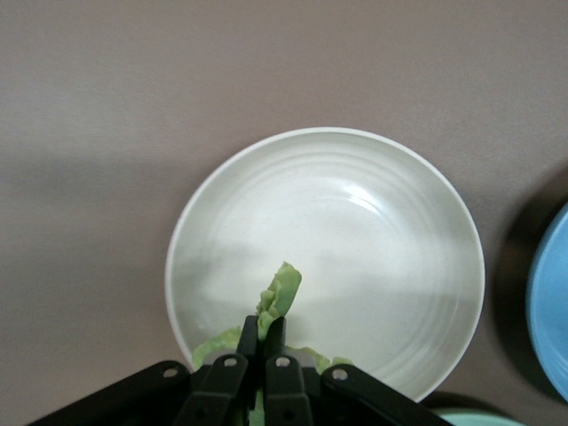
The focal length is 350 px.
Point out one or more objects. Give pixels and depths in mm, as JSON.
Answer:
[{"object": "green lettuce leaf", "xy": [281, 294], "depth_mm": 159}]

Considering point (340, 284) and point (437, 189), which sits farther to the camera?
point (340, 284)

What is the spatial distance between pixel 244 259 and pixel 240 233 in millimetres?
18

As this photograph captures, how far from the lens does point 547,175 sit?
8.82 inches

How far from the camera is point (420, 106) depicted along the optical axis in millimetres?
219

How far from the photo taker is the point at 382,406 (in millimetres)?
94

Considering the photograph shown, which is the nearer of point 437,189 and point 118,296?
point 437,189

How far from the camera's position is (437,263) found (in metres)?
0.222

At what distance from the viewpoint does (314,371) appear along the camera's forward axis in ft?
0.401

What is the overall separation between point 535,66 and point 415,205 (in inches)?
4.53

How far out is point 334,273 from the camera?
0.231 meters

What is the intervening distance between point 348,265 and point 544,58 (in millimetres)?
179

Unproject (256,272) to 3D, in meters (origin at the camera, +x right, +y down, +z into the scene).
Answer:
(-0.020, 0.037, 0.232)

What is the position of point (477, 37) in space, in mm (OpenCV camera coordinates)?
(119, -111, 212)

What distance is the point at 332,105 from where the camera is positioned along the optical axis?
22.0 centimetres

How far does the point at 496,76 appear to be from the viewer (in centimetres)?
21.5

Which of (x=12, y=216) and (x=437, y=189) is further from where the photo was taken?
(x=12, y=216)

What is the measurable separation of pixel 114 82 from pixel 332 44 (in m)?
0.141
